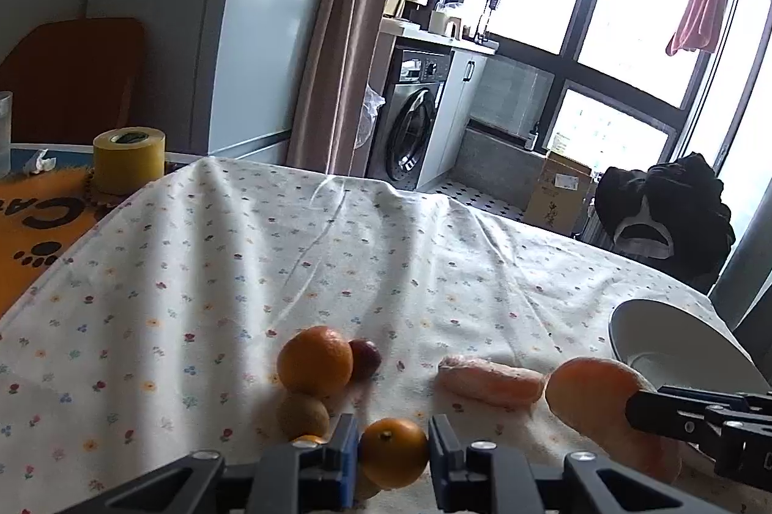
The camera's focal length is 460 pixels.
What's the minimum gripper opening that fits around the small orange located at <317, 357> (mm)? Number only.

41

I'd like the distance from the camera to the small orange located at <317, 357>. In mm, please. Number only.

234

